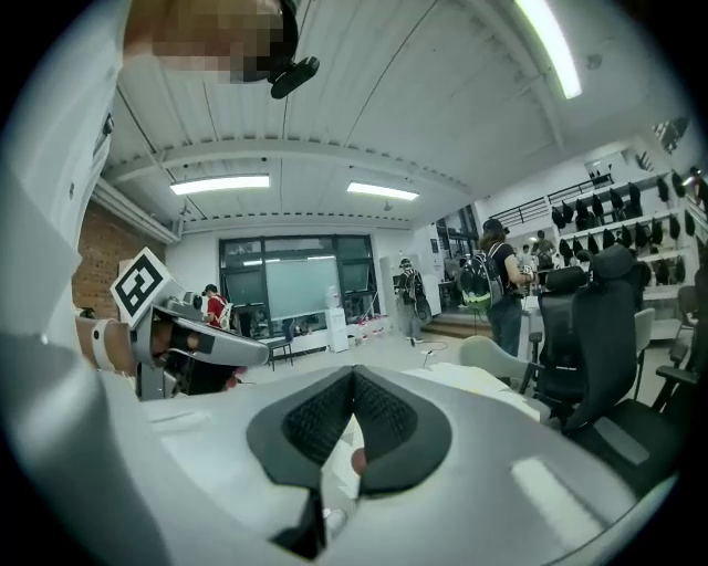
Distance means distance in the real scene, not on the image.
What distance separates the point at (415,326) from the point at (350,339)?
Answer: About 4.3ft
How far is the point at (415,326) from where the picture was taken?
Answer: About 10.0ft
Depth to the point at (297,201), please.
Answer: About 9.1ft
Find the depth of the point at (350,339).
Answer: About 10.9ft
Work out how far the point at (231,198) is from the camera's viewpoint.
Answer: About 7.2ft
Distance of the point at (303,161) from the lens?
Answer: About 6.1ft
